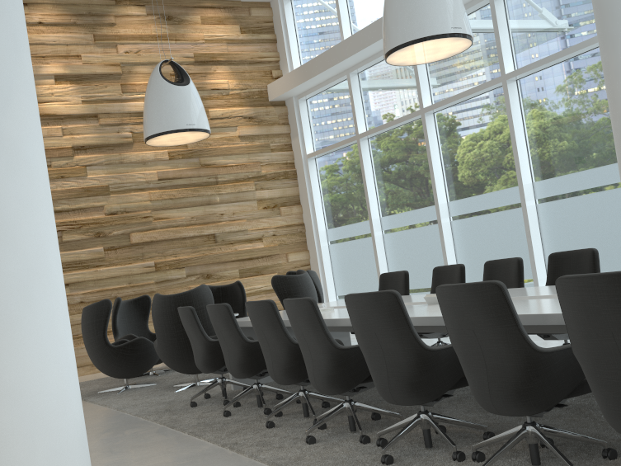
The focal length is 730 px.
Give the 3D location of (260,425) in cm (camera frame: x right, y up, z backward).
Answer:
(-39, -148, -555)

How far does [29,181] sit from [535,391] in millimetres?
2403

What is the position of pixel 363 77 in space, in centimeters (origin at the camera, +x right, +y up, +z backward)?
(86, 253, -1212)

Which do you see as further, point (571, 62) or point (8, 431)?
point (571, 62)

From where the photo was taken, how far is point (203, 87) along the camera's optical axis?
1289cm

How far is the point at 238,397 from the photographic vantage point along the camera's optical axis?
6180mm

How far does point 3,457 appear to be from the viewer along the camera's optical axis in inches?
106

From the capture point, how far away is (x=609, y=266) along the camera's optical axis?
8.59m

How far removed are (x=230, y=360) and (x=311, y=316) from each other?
1.77m

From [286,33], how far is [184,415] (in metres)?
8.82

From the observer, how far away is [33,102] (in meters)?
3.07

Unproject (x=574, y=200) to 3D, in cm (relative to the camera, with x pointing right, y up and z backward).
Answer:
(315, 38, -891)

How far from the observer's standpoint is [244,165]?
42.9ft

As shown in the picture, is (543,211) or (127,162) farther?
(127,162)

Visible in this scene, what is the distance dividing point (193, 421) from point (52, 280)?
11.3ft

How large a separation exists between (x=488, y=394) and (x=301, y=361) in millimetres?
2015

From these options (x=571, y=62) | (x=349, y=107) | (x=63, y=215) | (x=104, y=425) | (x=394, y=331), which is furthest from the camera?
(x=349, y=107)

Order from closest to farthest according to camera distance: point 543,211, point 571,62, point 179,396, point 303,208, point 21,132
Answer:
point 21,132
point 179,396
point 571,62
point 543,211
point 303,208

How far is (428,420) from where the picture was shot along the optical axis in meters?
4.15

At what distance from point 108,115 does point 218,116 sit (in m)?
1.94

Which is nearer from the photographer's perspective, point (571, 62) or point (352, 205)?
point (571, 62)

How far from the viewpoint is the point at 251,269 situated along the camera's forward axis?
13.0m

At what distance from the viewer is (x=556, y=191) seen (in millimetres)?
9129
